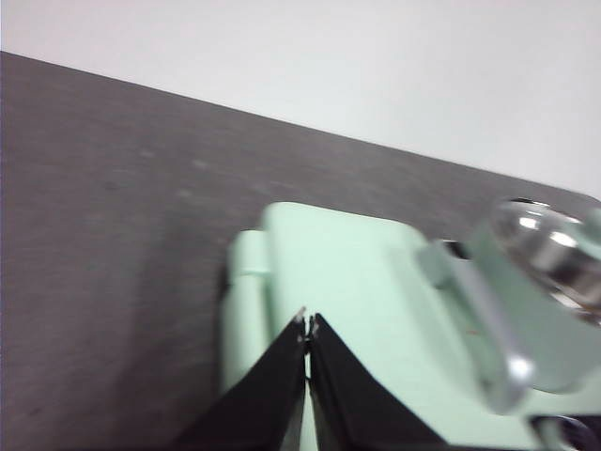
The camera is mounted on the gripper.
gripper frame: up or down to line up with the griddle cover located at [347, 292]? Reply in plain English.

It's down in the gripper's frame.

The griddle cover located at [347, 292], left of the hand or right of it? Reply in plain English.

The griddle cover located at [347, 292]? right.

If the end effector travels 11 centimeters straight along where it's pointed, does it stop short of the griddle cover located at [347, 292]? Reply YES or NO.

YES

